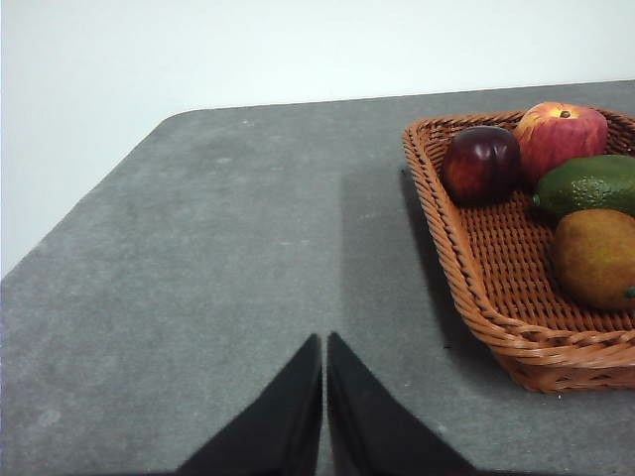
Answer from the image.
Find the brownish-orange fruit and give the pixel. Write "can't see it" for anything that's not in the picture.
(595, 258)

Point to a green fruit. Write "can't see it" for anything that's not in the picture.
(590, 182)

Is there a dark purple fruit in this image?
Yes.

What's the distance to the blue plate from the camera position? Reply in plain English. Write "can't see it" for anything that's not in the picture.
can't see it

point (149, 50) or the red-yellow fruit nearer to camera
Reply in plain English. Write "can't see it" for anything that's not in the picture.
Pretty sure it's the red-yellow fruit.

